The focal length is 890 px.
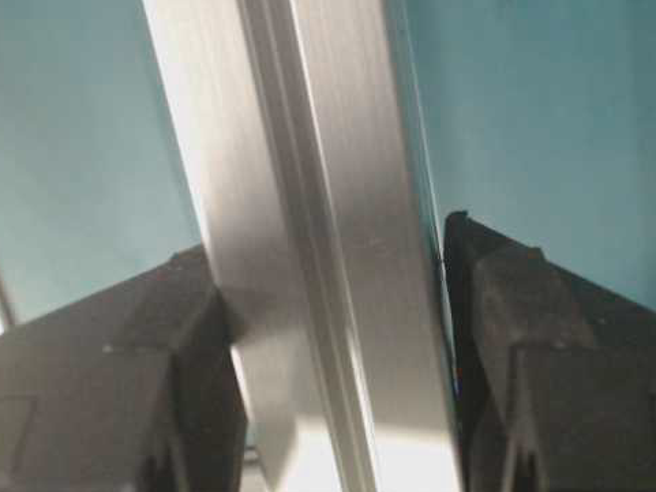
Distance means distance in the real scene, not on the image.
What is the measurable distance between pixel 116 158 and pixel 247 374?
421mm

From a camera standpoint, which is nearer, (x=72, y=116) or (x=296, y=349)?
(x=296, y=349)

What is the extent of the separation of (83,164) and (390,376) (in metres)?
0.437

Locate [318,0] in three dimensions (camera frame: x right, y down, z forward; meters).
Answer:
(-0.001, -0.029, 0.105)

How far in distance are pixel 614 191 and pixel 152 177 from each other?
263mm

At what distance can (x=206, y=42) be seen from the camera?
0.351ft

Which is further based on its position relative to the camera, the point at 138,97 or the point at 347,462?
the point at 138,97

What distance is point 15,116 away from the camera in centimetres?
51.8

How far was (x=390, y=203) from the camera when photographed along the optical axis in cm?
11.3

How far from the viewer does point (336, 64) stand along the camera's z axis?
107 millimetres

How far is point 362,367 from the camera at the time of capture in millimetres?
122

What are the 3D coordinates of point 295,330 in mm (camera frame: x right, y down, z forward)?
(-4, 11, 119)

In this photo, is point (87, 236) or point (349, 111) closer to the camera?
point (349, 111)

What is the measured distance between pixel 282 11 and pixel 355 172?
0.022 meters

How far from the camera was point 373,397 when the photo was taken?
12.3 centimetres

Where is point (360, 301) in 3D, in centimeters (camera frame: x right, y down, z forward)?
(0.4, 0.7, 11.8)

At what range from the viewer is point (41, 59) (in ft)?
1.646

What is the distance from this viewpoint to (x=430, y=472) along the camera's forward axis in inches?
4.99

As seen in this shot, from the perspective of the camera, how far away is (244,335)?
12.1 centimetres

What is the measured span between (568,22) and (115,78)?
0.249 metres

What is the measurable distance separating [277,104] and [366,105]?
0.44 inches
